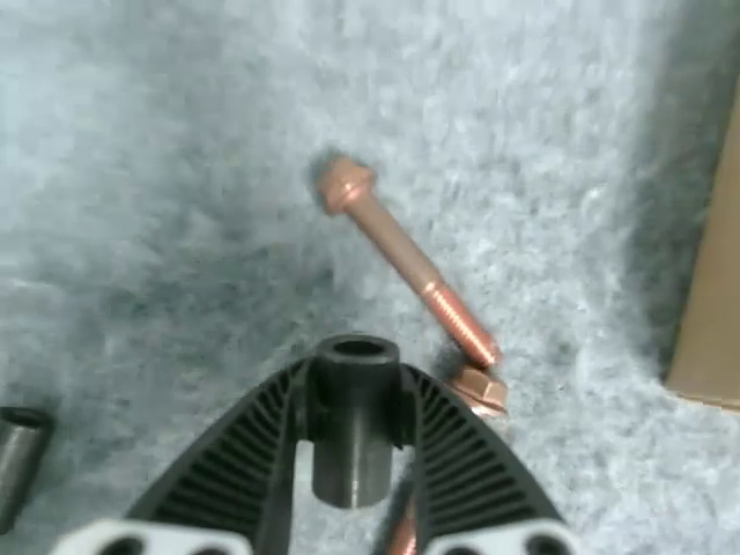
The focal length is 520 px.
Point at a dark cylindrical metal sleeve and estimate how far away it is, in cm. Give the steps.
Position in the image: (355, 372)
Endpoints: (355, 334), (356, 506)
Size in the image = √((356 − 355)² + (506 − 334)²) = 172 px
Real size ≈ 3.9 cm
Depth = focal length × real size ÷ size in the image = 520 × 3.9 ÷ 172 = 11.8 cm
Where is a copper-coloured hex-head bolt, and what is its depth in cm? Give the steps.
Position in the image: (345, 184)
Endpoints: (328, 168), (496, 343)
Size in the image = √((496 − 328)² + (343 − 168)²) = 243 px
Real size ≈ 7.2 cm
Depth = focal length × real size ÷ size in the image = 520 × 7.2 ÷ 243 = 15.4 cm
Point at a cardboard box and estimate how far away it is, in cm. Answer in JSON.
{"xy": [705, 372], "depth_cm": 13.4}
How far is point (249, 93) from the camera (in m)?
0.169
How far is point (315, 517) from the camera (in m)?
0.154
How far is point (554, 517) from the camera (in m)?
0.078
